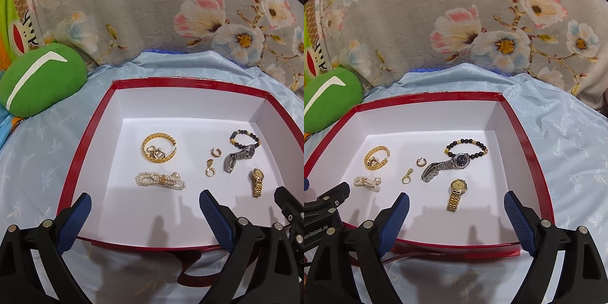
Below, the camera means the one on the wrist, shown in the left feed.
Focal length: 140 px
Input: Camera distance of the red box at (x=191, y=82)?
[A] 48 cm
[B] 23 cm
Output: B
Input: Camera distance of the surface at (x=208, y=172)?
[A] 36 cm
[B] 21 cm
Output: B
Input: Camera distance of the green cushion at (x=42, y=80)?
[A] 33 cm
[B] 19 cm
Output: A
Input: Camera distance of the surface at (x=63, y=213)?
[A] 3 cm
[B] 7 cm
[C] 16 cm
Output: B
